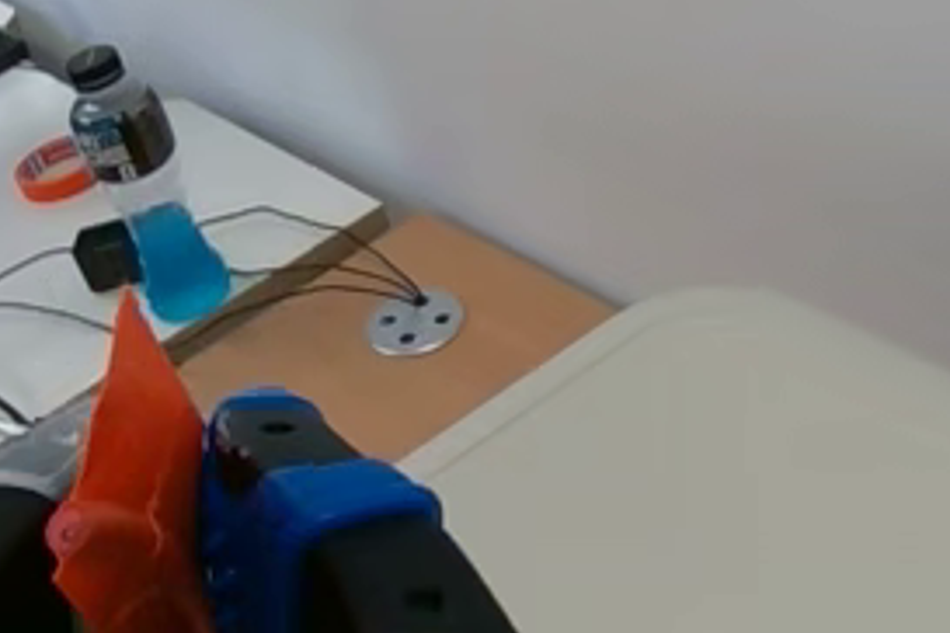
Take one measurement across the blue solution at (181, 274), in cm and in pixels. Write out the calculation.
Real span ≈ 9.6 cm
Endpoints: (149, 209), (202, 315)
Span in pixels = √((202 − 149)² + (315 − 209)²) = 119 px
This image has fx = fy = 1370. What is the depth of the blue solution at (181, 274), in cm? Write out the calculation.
Distance from the camera = focal length × real span / span in pixels = 1370 × 9.6 / 119 = 110.5 cm
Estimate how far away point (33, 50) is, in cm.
168.2
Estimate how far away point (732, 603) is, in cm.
49.1
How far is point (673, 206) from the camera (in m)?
0.86
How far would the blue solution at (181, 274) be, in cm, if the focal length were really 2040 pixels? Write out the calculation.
Distance from the camera = focal length × real span / span in pixels = 2040 × 9.6 / 119 = 164.6 cm
